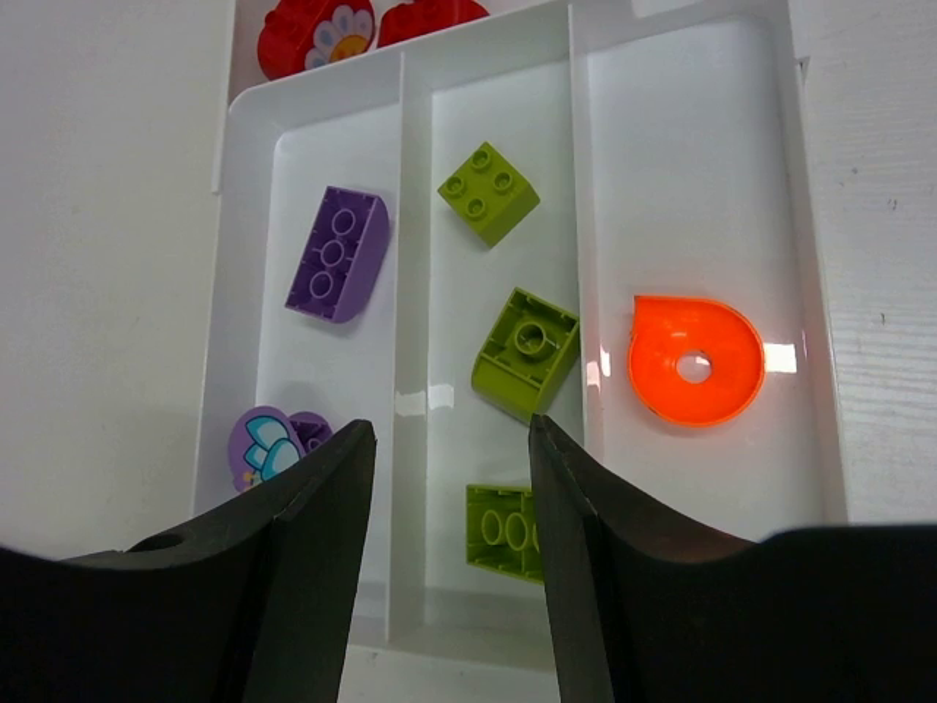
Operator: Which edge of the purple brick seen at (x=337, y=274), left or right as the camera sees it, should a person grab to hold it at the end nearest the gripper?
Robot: right
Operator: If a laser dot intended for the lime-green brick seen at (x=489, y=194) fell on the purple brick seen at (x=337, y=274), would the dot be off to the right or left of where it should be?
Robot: left
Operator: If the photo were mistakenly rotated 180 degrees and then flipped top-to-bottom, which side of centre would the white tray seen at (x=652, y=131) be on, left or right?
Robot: left
